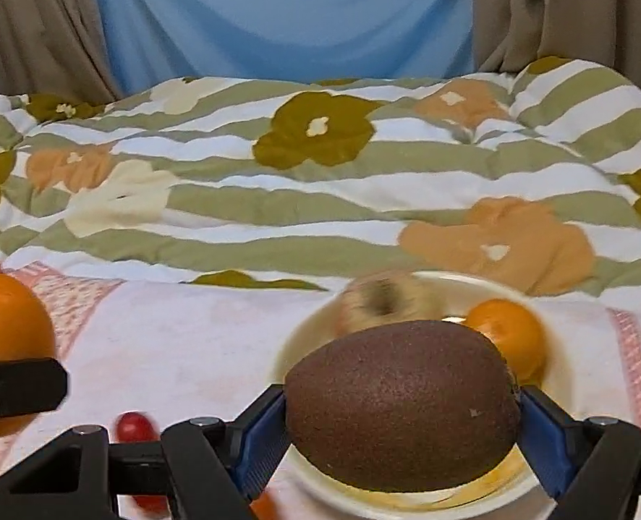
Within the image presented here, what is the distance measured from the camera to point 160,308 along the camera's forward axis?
18.25 inches

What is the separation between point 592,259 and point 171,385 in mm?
572

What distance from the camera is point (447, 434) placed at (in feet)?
0.367

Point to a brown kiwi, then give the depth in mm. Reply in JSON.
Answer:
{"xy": [403, 405], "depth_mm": 114}

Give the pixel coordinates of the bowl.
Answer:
(305,343)

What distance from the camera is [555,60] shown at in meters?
1.089

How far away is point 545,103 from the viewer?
1.056 meters

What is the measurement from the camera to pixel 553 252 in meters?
0.698

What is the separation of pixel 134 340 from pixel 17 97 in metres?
1.297

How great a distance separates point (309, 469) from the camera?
28.5 centimetres

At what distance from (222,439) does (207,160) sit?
1.007 metres

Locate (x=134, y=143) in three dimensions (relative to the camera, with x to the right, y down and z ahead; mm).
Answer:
(-429, -262, 1163)

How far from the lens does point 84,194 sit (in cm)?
104.1

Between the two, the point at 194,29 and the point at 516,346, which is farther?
the point at 194,29

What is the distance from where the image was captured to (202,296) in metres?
0.472

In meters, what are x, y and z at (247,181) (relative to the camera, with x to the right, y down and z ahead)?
(-0.133, -0.141, 0.972)

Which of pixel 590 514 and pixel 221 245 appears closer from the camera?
pixel 590 514

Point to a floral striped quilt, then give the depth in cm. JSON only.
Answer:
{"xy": [320, 163], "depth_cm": 96.5}

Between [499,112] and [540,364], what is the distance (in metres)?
0.917

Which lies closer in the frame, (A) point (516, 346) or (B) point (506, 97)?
(A) point (516, 346)
